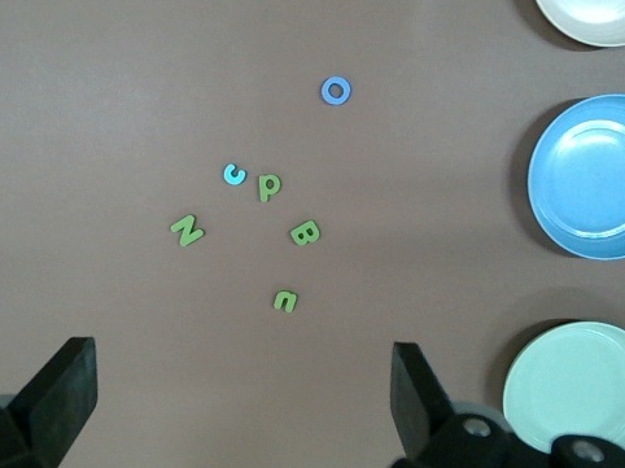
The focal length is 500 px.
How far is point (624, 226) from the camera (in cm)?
61.4
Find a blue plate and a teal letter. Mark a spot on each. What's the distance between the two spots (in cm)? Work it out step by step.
Blue plate: pixel (607, 170), depth ≈ 60.9 cm
Teal letter: pixel (184, 226), depth ≈ 61.4 cm
Gap across the image ≈ 52.1 cm
Depth gap = 61.4 − 60.9 = 0.5 cm
Total distance = √(gap across the image² + depth gap²) = √(52.1² + 0.5²) = 52.1 cm
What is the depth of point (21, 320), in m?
0.62
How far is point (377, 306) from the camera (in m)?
0.63
